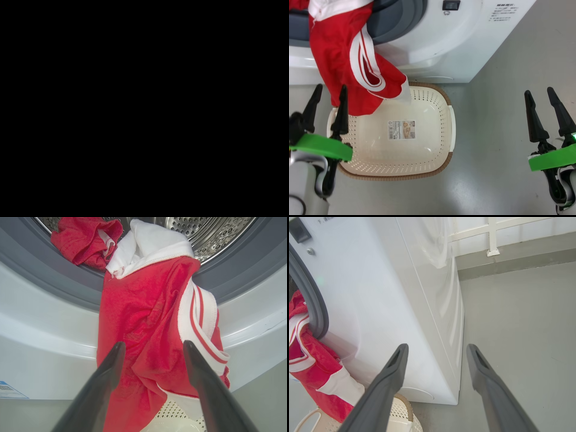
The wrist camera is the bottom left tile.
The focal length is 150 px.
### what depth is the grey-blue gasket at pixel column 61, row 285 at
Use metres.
0.174 metres

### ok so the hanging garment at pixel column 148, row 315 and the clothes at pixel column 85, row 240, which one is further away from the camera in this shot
the clothes

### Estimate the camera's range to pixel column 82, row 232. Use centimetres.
21.1 centimetres

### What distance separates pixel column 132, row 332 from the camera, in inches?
6.6 inches

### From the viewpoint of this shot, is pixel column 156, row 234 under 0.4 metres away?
yep

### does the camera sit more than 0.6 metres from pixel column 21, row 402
nope

